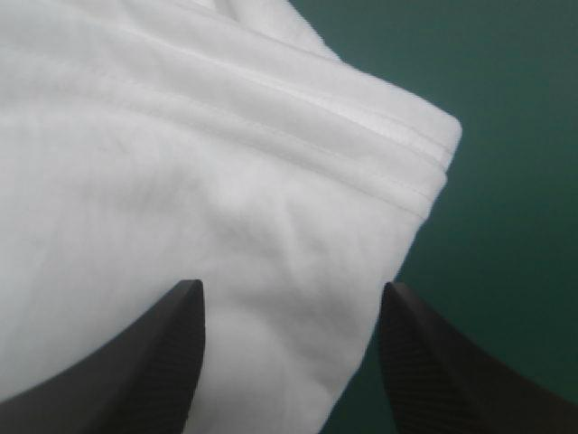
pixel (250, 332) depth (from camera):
5 in
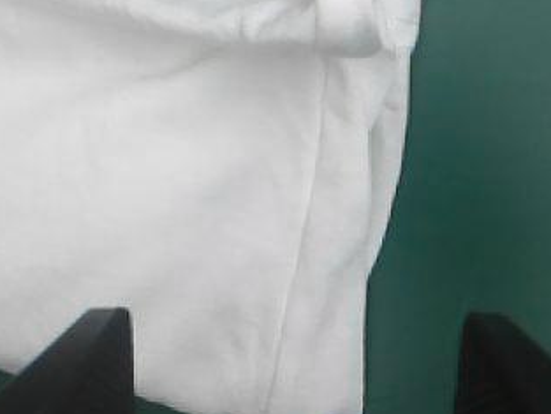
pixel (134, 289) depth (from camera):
10 in
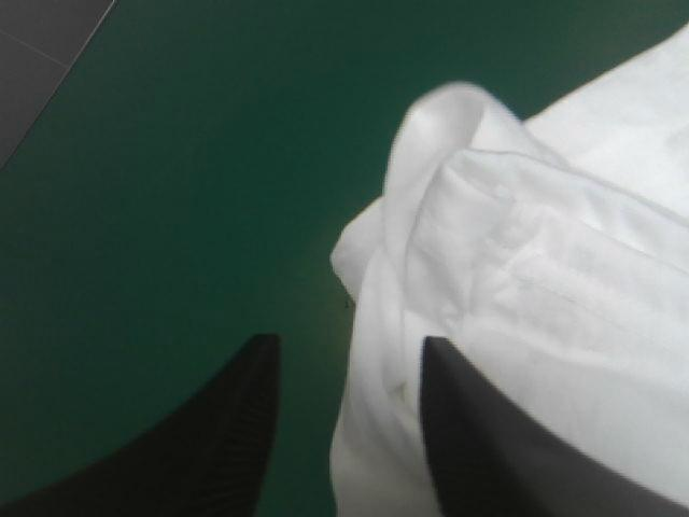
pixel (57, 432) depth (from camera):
13 in
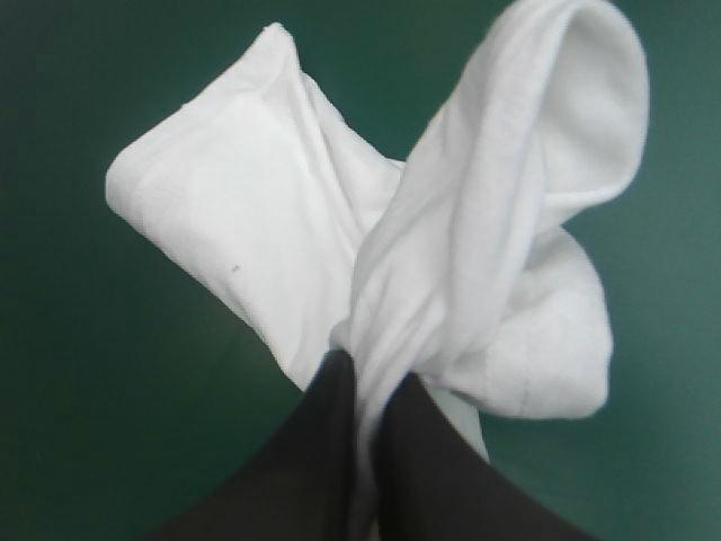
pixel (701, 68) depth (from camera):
11 in
